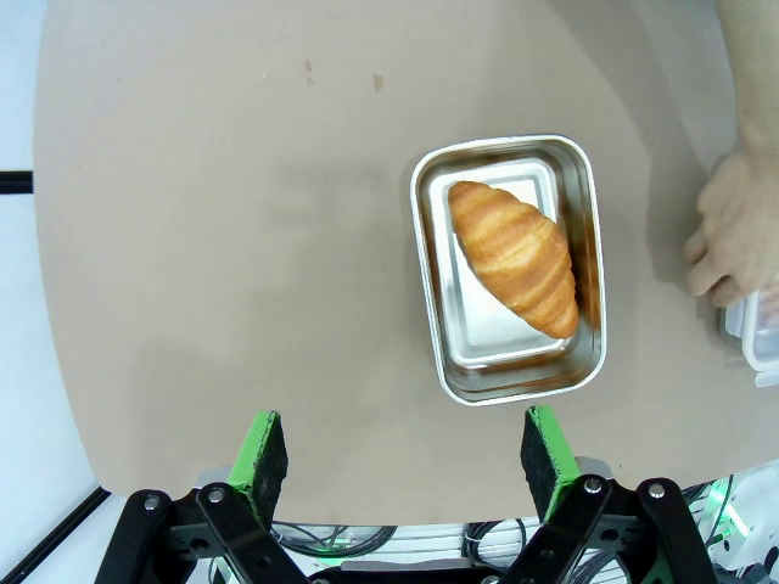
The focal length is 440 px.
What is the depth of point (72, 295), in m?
0.373
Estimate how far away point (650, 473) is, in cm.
38.2
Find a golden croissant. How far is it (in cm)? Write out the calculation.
Pixel: (517, 256)
Opposite edges: (488, 291), (546, 216)
Size in the image = sqrt((546 - 488)^2 + (291 - 216)^2) = 95 px
Physical size ≈ 6.9 cm
Depth = focal length * physical size / size in the image = 440 * 6.9 / 95 = 32.0 cm
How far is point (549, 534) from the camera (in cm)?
7.6
